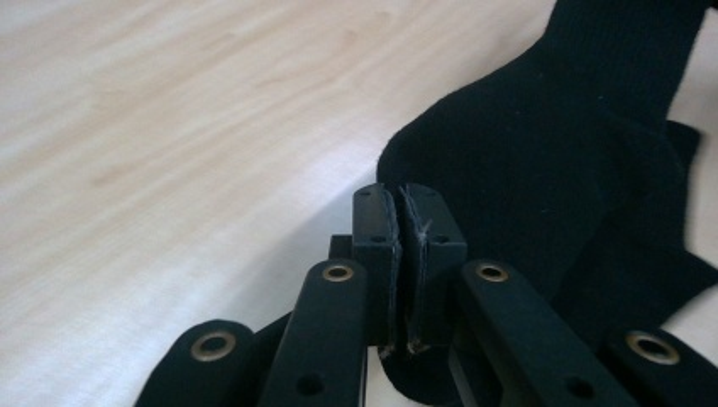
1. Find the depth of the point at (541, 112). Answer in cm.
17.1
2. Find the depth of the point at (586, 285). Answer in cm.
20.2
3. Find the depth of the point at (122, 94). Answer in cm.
24.6
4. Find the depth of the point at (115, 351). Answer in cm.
16.7
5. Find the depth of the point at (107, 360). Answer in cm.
16.5
